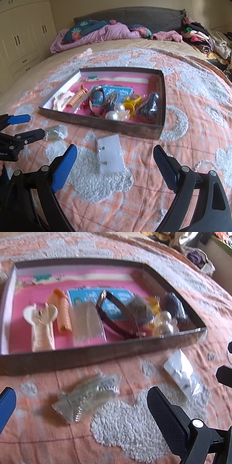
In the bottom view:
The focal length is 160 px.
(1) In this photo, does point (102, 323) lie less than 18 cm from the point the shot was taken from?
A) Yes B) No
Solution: B)
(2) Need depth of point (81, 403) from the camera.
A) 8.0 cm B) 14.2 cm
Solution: B)
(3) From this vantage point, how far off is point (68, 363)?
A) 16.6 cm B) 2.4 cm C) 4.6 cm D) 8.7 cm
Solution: A)
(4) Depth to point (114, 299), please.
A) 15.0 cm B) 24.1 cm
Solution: B)
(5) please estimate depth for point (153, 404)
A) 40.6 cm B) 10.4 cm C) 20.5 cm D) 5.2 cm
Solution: B)
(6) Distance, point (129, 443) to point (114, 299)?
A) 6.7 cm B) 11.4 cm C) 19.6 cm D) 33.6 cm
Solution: C)
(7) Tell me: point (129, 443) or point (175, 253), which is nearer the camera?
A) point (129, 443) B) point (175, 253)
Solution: A)
